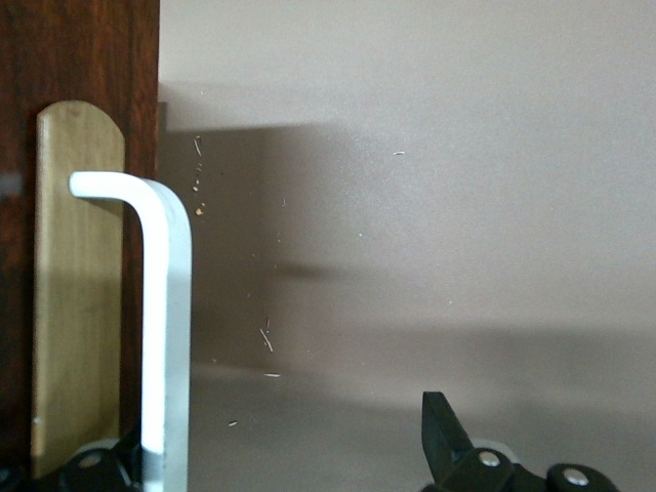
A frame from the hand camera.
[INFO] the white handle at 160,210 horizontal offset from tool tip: Left: 3.6 cm
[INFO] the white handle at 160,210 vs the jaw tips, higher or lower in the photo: Higher
